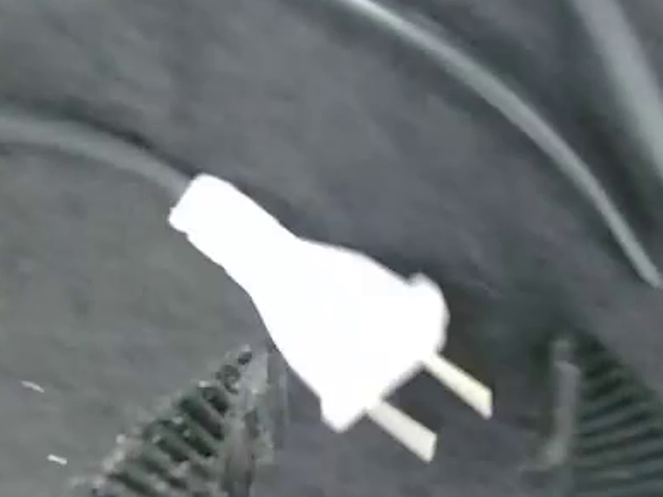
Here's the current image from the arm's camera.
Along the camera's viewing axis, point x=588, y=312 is five inches out.
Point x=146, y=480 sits four inches from the camera.
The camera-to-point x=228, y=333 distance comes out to five inches.
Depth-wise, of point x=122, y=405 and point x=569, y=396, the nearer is point x=569, y=396.
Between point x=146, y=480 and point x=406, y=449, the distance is two inches.
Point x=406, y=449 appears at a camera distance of five inches.
